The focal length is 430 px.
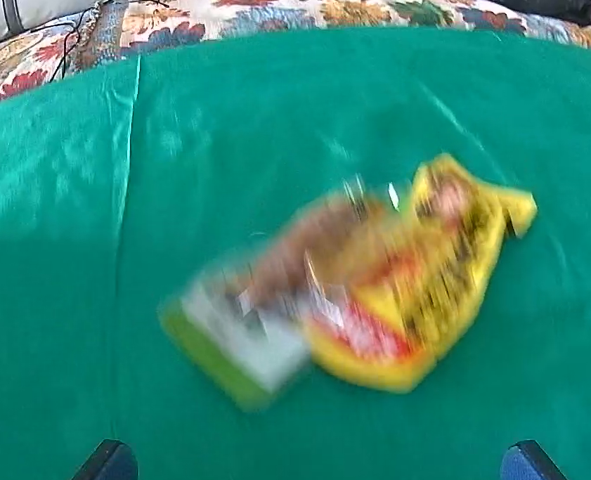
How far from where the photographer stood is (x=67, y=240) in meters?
0.221

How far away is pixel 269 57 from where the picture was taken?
0.378 m

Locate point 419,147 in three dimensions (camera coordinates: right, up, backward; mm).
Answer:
(80, 63, -274)

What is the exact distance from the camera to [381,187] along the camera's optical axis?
244 mm

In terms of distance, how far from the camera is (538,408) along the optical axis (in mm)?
150

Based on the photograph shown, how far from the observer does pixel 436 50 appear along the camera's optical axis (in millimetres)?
407

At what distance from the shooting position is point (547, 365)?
16.3cm

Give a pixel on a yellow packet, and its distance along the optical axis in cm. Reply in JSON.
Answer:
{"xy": [422, 285], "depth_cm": 17.6}

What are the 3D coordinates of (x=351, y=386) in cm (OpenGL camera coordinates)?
(2.2, -5.7, -16.1)

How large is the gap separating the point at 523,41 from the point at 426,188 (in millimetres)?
410

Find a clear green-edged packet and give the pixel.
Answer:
[239, 327]

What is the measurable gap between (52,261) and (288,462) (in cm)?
16.5

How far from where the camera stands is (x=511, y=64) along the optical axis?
403 millimetres

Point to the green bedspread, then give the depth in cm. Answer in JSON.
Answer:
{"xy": [310, 131], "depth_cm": 28.5}

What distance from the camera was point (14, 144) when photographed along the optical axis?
0.306 m

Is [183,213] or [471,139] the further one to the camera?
[471,139]

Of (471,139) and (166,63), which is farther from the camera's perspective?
(166,63)

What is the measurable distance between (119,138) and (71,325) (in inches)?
6.24

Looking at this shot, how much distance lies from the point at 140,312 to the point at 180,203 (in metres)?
0.073

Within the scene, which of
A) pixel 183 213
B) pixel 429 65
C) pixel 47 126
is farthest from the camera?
pixel 429 65
